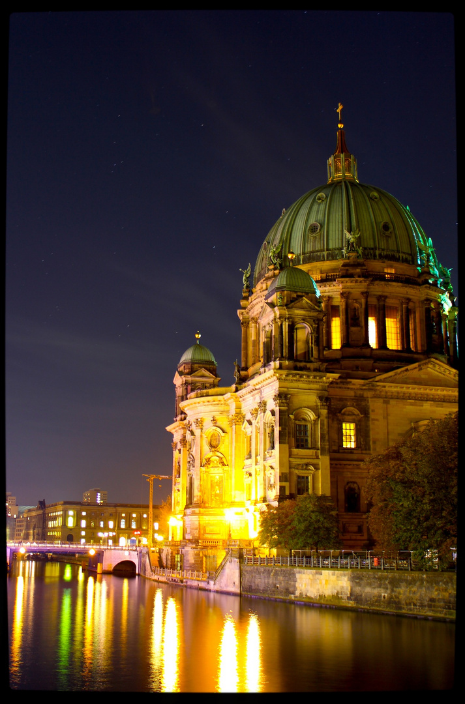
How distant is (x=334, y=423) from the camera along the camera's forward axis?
260 feet

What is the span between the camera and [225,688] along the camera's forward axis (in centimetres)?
2452

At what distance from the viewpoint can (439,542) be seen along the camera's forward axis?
4372cm

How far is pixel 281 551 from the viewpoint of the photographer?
67.1 m

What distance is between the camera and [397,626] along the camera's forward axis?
39.0 m

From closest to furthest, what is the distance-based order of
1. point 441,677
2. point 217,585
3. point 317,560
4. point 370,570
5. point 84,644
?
point 441,677 < point 84,644 < point 370,570 < point 317,560 < point 217,585

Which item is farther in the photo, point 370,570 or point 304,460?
point 304,460

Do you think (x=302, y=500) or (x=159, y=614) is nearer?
(x=159, y=614)

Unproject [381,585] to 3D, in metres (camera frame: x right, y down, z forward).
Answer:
(8.49, 13.34, 45.84)

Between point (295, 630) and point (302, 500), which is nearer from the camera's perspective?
point (295, 630)

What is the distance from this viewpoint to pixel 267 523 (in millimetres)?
67188

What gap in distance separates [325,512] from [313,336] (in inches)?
777

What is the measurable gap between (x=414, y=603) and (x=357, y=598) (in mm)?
6241

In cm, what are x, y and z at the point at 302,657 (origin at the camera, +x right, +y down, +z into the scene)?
(270, 1173, 3084)

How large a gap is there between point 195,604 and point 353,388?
30795 mm

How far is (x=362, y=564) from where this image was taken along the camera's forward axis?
5306 cm

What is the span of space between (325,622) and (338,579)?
8086 mm

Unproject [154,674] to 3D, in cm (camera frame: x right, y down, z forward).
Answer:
(-264, 1088, 2711)

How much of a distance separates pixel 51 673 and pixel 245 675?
661cm

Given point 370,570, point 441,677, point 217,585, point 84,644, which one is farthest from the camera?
point 217,585

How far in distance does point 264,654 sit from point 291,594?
25250 millimetres

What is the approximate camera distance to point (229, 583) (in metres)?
67.6

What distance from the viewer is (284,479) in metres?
72.2
